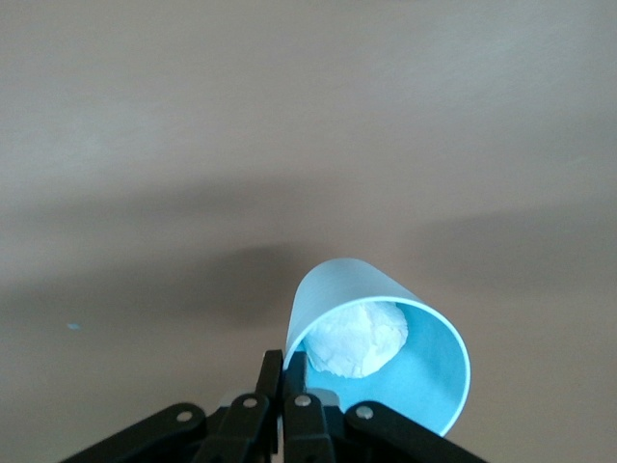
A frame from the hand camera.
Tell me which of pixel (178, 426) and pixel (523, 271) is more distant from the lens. Pixel (523, 271).
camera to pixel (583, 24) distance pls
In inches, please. 11.0 inches.
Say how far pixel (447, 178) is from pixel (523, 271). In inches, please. 4.4 inches.
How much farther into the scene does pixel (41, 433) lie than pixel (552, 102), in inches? 5.3 inches.
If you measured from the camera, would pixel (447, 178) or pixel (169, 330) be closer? Pixel (447, 178).
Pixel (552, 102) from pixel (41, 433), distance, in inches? 24.5 inches.
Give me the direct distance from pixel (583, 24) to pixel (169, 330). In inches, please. 17.6 inches.
